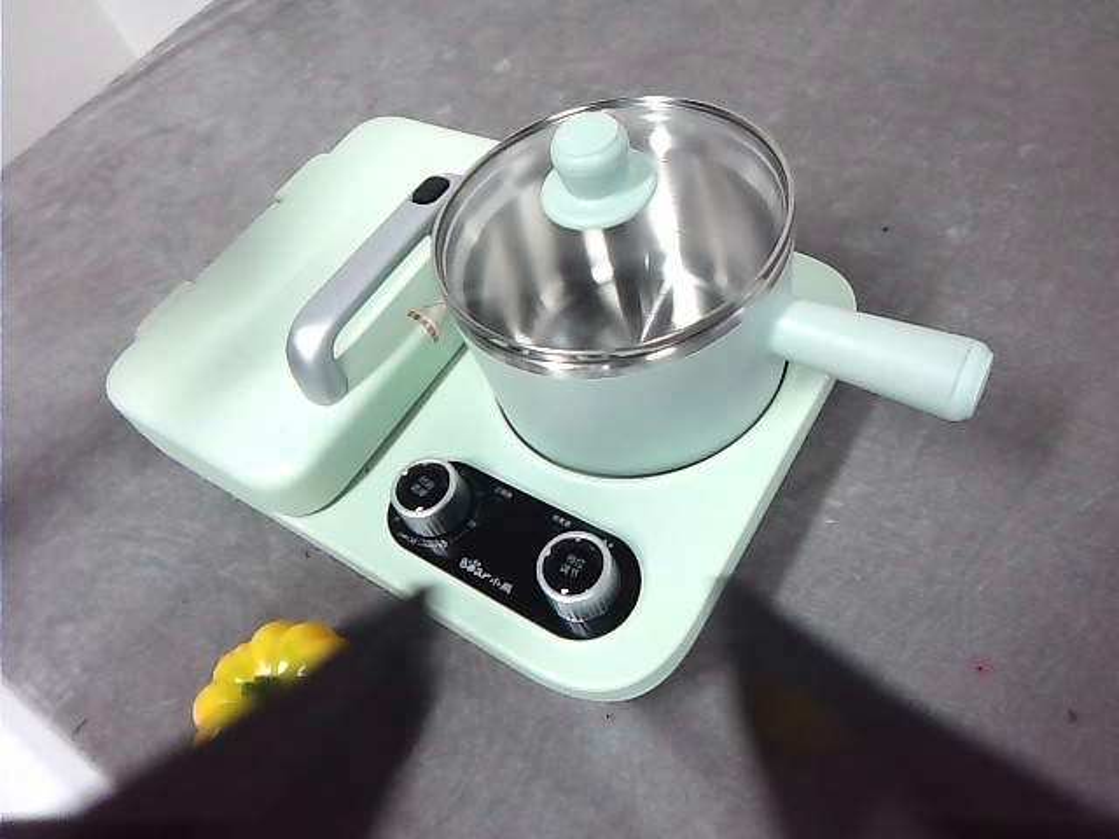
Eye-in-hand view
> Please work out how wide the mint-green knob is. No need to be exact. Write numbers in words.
Forty-three millimetres.
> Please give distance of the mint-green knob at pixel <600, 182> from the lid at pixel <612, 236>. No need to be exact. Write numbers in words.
Twenty-four millimetres.
